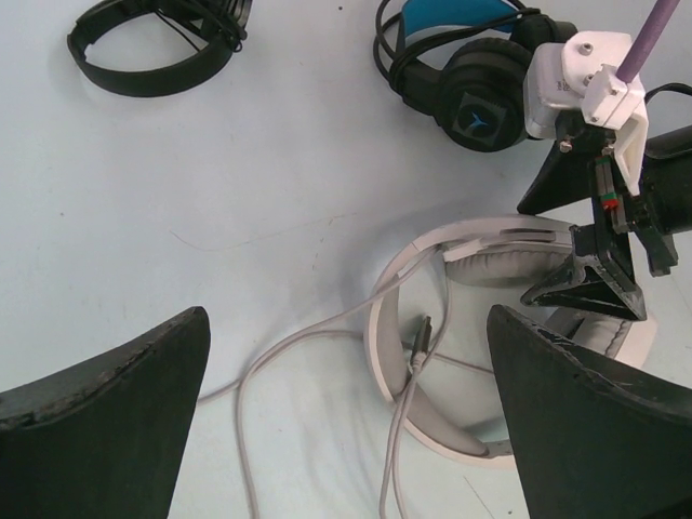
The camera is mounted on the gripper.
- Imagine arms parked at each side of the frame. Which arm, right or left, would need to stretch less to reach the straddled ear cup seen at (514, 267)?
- right
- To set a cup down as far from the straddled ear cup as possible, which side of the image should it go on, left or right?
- left
